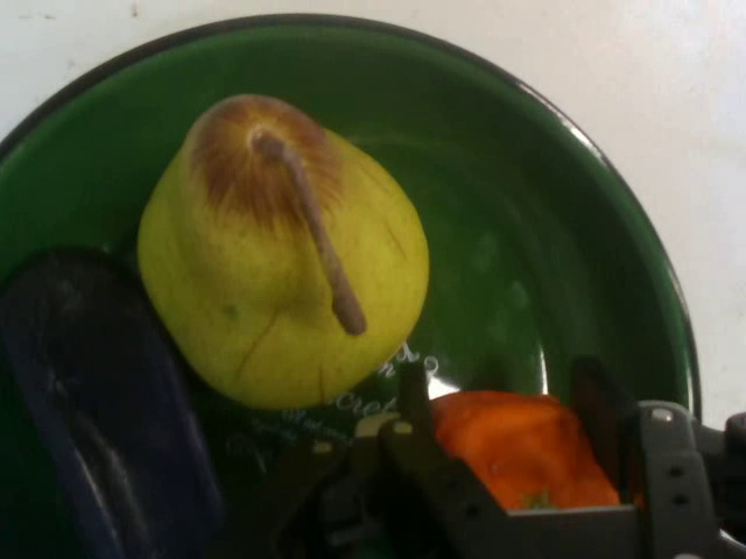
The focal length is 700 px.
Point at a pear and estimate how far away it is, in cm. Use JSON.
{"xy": [283, 261], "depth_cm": 14.9}
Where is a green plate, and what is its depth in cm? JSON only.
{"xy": [553, 273], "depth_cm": 23.4}
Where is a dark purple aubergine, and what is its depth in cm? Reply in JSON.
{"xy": [86, 348], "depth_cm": 18.0}
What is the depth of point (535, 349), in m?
0.23
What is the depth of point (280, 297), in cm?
15.6
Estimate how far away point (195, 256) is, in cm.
15.7
